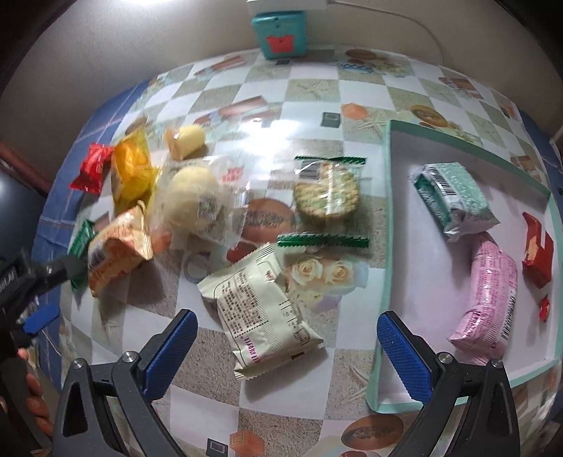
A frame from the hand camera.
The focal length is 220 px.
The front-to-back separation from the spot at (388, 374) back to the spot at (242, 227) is 48 mm.
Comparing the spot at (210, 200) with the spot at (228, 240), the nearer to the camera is the spot at (210, 200).
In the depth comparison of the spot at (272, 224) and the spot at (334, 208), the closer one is the spot at (334, 208).
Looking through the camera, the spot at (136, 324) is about 161 mm away.
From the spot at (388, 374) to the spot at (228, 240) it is 160 mm.
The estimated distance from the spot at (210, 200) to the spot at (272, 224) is 52 mm.
